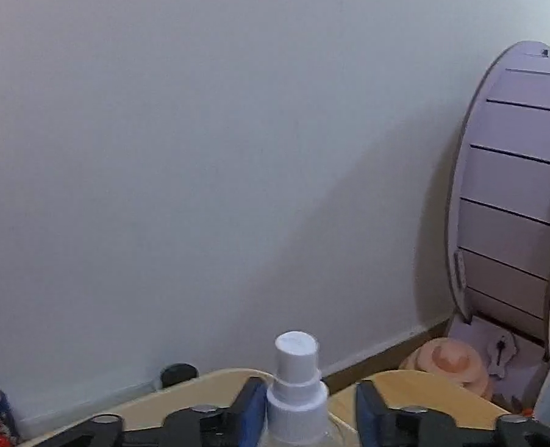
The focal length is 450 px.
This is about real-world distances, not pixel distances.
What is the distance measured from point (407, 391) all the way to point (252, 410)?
243 millimetres

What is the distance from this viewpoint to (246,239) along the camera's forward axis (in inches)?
32.97

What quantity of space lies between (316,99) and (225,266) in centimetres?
35.6

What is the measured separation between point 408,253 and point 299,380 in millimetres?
1017

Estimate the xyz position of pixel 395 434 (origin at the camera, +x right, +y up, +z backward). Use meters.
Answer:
(0.029, -0.052, -0.101)

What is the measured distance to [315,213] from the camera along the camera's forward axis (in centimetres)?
90.7

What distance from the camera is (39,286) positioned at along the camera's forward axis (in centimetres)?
65.1

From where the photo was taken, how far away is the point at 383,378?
0.343m

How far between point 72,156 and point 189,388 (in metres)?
0.517

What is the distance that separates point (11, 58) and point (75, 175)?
0.210 meters

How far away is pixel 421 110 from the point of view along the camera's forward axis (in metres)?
0.997

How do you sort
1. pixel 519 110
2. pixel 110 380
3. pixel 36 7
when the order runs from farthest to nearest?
pixel 519 110 > pixel 110 380 > pixel 36 7

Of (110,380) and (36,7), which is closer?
(36,7)

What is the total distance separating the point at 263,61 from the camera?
2.510ft

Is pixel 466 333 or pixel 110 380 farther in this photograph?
pixel 466 333

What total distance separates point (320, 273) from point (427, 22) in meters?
0.627

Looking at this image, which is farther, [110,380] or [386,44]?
[386,44]

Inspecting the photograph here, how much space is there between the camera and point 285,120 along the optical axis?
0.821 m

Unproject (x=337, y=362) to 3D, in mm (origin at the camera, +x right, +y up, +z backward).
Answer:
(150, -334, -1058)

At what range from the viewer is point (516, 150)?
0.806 meters

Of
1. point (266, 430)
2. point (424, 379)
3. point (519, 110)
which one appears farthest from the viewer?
point (519, 110)

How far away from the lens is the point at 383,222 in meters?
1.022

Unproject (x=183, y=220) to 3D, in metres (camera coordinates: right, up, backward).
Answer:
(-0.154, 0.007, -0.764)
